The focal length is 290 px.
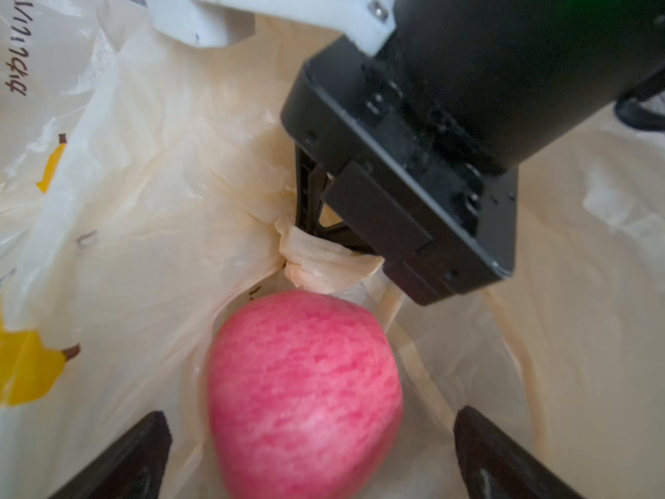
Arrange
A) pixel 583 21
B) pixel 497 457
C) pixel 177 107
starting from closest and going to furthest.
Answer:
1. pixel 583 21
2. pixel 497 457
3. pixel 177 107

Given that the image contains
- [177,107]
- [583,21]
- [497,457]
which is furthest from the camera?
[177,107]

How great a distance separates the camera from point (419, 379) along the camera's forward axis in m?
0.16

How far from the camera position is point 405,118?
7.0 cm

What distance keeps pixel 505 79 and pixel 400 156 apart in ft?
0.08

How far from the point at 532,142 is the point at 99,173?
0.380 ft

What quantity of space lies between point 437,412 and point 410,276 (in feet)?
0.37

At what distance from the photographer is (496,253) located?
0.07m

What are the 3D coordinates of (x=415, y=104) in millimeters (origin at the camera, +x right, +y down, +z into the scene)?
(20, -33, 73)

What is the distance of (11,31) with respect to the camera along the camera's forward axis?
0.16 m

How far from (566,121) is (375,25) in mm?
47

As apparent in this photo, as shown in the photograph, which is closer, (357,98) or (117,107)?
(357,98)

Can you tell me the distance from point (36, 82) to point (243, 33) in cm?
17.9

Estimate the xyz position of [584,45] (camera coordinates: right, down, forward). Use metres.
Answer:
(0.043, -0.033, 0.055)

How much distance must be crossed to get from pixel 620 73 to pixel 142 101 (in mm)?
118

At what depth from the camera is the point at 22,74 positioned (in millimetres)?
162

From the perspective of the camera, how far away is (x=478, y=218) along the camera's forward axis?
0.07 m

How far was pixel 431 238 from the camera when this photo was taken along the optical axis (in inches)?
2.70

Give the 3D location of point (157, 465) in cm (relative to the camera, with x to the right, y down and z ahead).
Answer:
(-5.3, 6.1, 8.2)

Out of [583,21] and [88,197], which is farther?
[88,197]

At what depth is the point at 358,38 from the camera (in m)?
0.07

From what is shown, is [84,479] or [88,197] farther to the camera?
[88,197]

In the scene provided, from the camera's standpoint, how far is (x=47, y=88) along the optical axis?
0.573 feet
